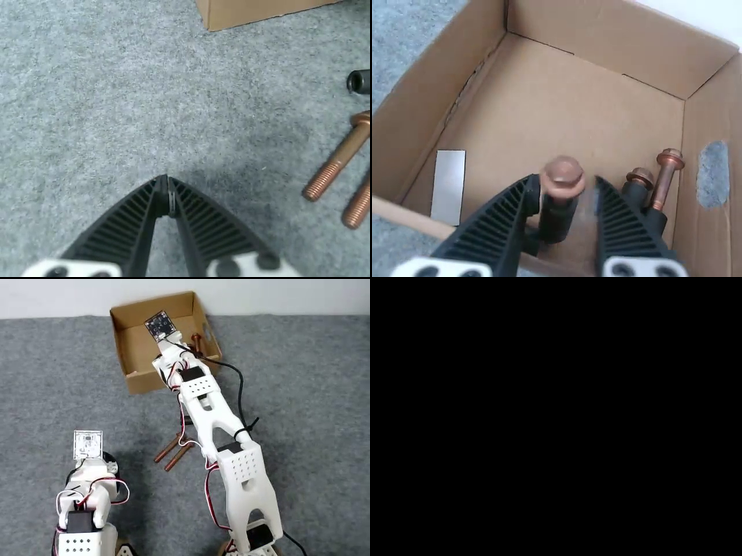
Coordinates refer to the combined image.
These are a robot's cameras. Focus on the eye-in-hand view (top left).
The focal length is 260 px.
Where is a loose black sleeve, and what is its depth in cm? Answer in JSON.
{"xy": [359, 81], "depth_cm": 18.9}
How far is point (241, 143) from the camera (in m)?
0.181
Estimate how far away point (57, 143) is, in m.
0.185
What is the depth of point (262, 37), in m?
0.221
